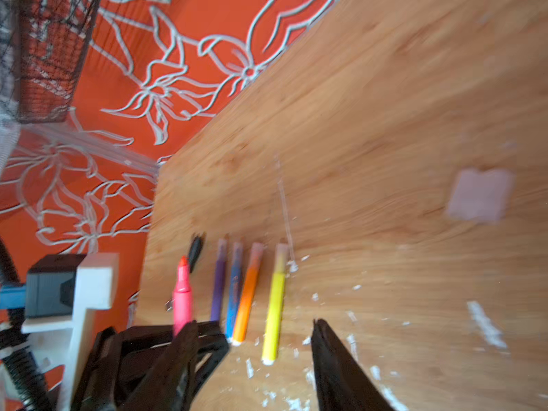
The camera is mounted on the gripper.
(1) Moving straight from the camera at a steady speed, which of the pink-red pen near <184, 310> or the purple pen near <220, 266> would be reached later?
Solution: the purple pen
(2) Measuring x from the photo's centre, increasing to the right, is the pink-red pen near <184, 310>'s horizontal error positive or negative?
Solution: negative
